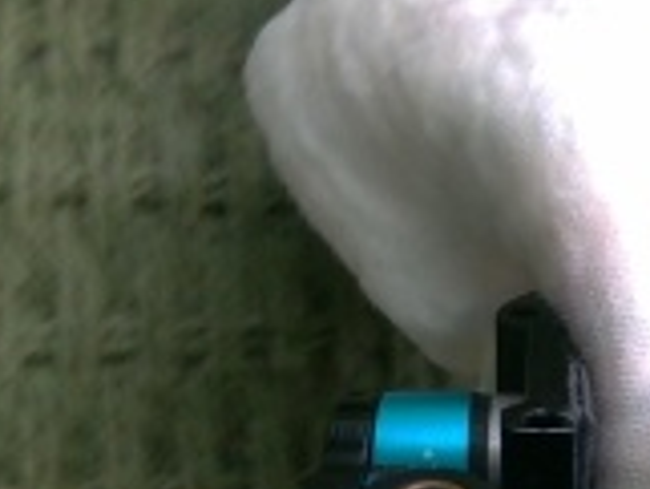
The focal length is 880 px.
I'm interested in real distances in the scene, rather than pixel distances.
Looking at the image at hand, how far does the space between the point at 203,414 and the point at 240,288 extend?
0.02 metres

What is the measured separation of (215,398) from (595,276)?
0.08 m

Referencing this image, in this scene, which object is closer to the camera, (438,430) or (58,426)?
(438,430)

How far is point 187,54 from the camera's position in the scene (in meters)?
0.16

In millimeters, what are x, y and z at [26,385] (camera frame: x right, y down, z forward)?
(-42, 21, 140)

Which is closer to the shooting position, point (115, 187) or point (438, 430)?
point (438, 430)

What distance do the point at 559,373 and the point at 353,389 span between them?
2.85 inches

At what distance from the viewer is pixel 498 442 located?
0.255 ft

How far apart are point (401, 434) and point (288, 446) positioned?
6.7 cm

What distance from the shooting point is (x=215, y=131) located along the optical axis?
0.16 m

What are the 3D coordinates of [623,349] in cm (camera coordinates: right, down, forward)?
(3.0, 1.0, 8.4)

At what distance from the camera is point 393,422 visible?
0.08 m

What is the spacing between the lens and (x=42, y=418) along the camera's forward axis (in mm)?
139

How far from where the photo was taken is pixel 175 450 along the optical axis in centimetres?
14.1

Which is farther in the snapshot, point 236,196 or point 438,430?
point 236,196

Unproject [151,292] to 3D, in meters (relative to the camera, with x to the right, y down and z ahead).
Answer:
(-0.026, 0.008, 0.148)

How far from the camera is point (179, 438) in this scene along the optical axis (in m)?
0.14

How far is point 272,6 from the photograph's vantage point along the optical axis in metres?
0.17

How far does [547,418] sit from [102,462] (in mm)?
82

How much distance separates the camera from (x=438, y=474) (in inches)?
2.86
